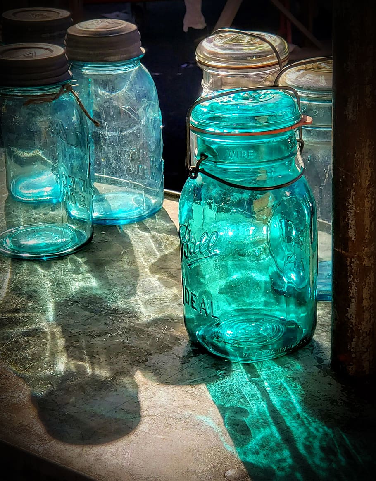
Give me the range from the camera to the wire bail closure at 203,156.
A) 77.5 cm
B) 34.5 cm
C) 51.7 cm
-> A
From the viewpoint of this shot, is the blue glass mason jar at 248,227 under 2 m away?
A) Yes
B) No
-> A
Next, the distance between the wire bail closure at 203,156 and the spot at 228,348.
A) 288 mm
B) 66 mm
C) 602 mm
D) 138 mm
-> D
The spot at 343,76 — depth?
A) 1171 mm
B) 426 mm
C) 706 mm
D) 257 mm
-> C
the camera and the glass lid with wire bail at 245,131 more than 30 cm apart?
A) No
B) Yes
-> B
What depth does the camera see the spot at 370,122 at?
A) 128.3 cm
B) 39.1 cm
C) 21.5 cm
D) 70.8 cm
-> D
